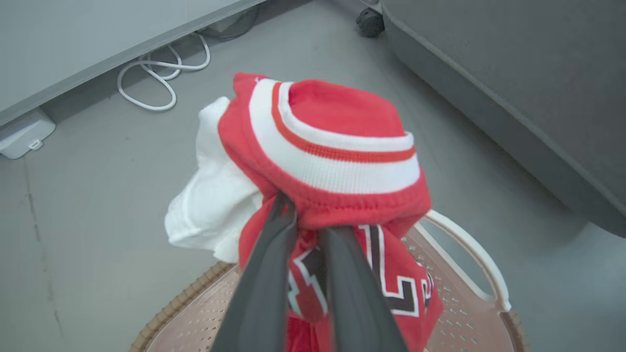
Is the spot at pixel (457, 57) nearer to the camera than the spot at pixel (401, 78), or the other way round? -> spot at pixel (457, 57)
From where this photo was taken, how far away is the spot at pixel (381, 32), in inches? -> 22.3
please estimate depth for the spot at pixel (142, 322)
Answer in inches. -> 12.1
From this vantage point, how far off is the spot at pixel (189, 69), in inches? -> 19.4
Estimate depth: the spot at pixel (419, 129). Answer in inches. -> 17.9
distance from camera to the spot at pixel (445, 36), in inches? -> 13.7
